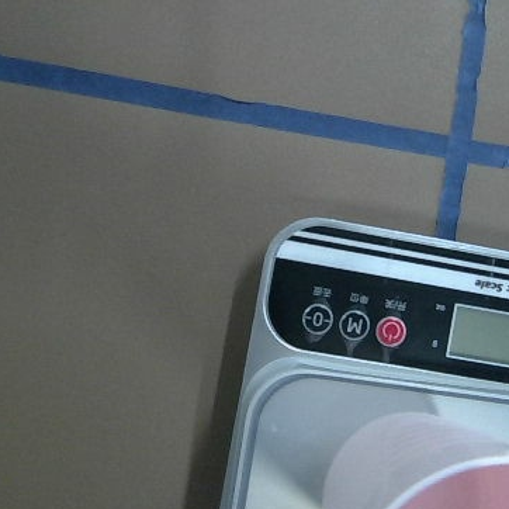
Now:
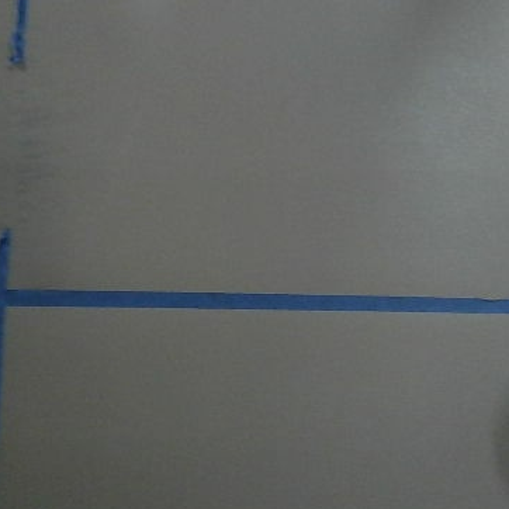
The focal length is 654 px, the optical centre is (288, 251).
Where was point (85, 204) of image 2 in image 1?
out of view
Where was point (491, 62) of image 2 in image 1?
out of view
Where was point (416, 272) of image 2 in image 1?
[123, 32]
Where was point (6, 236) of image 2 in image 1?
out of view
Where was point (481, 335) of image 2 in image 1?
[207, 149]
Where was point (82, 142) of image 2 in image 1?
out of view
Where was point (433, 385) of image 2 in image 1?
[111, 213]
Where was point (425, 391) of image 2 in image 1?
[96, 219]
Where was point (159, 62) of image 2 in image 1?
out of view
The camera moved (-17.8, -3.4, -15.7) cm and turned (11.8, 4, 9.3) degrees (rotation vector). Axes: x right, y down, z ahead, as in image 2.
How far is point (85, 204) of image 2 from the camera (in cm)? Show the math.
Same point in image 1: out of view, so can't triangulate
Depth ≈ 40.6 cm
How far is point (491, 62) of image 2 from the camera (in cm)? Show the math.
Same point in image 1: out of view, so can't triangulate
Depth ≈ 46.9 cm
